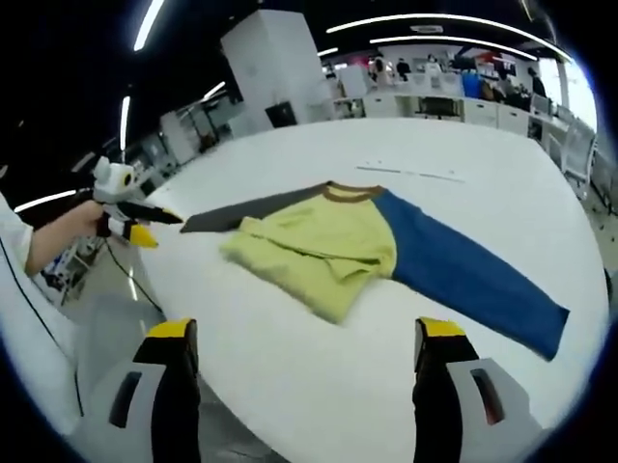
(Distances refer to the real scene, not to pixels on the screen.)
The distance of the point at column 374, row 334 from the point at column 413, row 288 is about 0.079 meters.
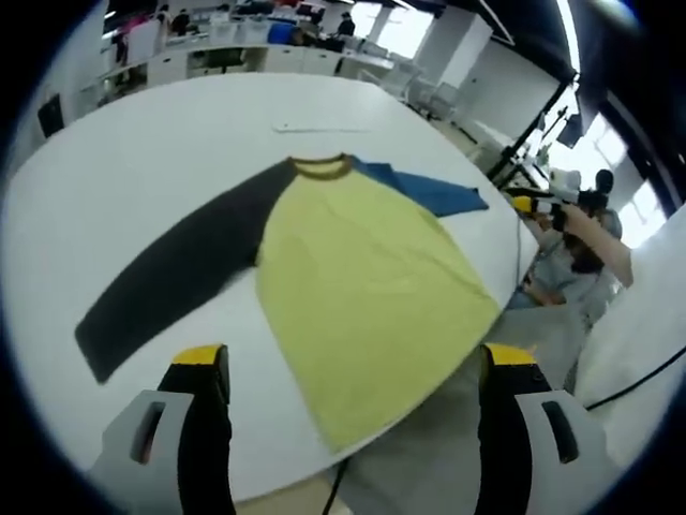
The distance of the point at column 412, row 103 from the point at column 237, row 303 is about 3.683 meters.
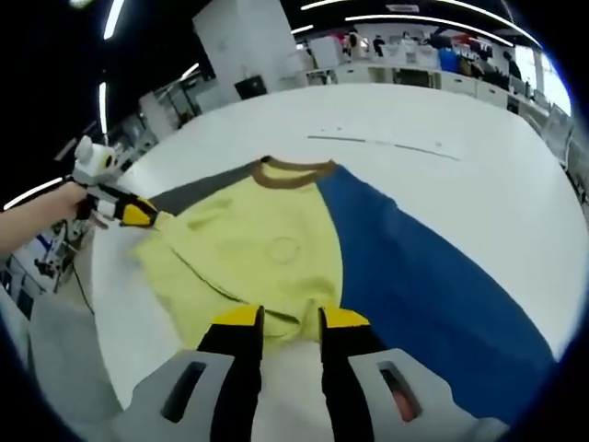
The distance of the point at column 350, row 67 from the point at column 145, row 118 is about 5.053 meters.
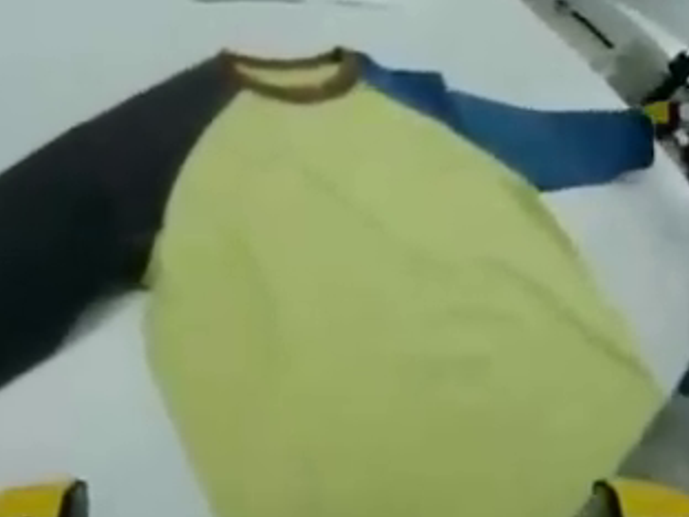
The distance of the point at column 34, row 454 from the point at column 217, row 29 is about 0.392 meters.
